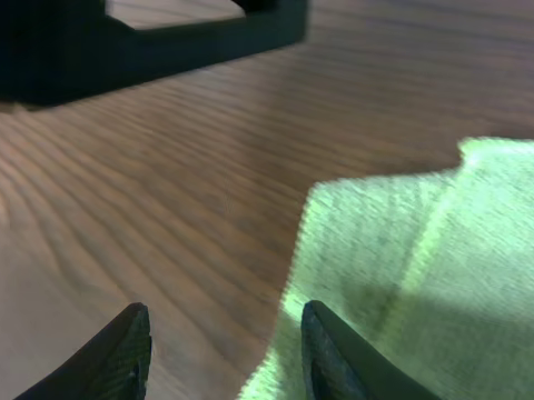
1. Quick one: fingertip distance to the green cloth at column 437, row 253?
7.6 cm
